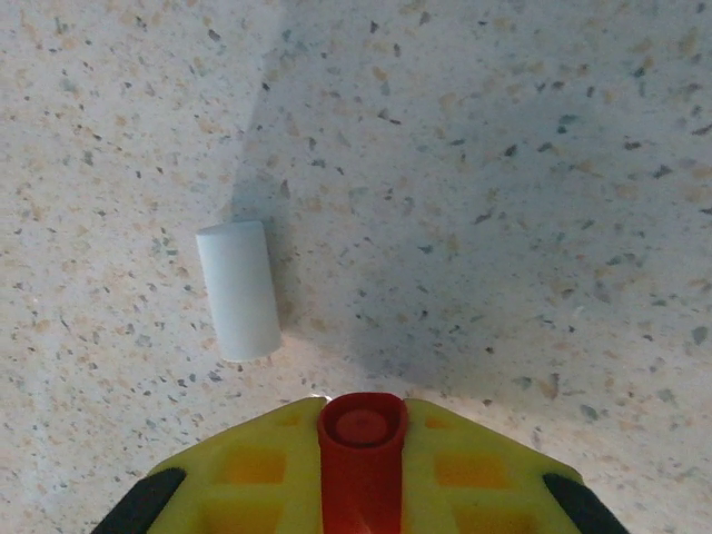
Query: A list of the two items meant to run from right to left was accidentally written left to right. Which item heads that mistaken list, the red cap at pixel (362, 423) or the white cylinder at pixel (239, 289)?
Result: The white cylinder.
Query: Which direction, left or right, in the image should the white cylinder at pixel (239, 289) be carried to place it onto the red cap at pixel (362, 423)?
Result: Right.
